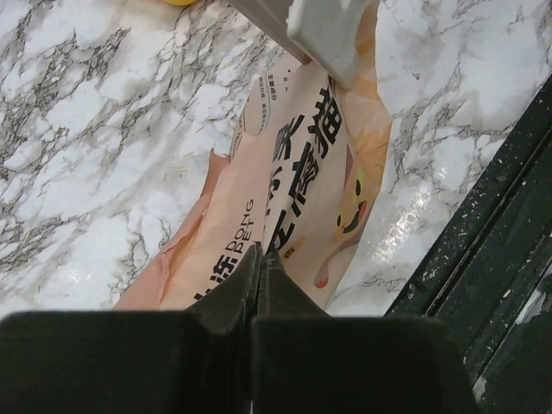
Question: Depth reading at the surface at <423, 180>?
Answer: About 326 millimetres.

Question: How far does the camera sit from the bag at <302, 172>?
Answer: About 153 millimetres.

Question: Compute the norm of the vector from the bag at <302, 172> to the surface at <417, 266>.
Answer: About 211 millimetres.

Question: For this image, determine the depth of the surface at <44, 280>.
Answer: About 309 millimetres.

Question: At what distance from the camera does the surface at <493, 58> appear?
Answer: About 346 millimetres.

